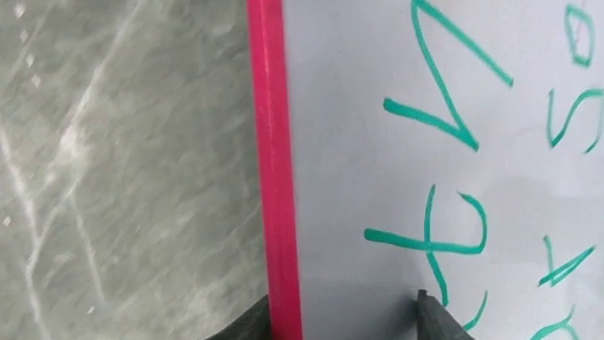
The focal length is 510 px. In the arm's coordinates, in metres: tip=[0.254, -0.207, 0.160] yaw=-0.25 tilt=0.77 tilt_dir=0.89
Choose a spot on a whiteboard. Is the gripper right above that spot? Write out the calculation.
Whiteboard: at (471, 63)
Where the gripper would land: (354, 303)
Error right in the picture ≈ 0.043 m
Error up in the picture ≈ 0.071 m
Picture right, in the arm's axes = (cos(yaw), sin(yaw)) = (cos(-0.25), sin(-0.25)) = (0.969, -0.247)
Picture up, in the arm's axes = (-sin(yaw), cos(yaw)) = (0.247, 0.969)
Move = error right · picture right + error up · picture up = 0.043 · (0.969, -0.247) + 0.071 · (0.247, 0.969) = (0.059, 0.058) m
Goal = tip + move = (0.254, -0.207) + (0.059, 0.058) = (0.313, -0.149) m
Length of the move = √(0.059² + 0.058²) = 0.083 m
Lined up (within 0.02 m)? 0.083 ≥ 0.02, so no
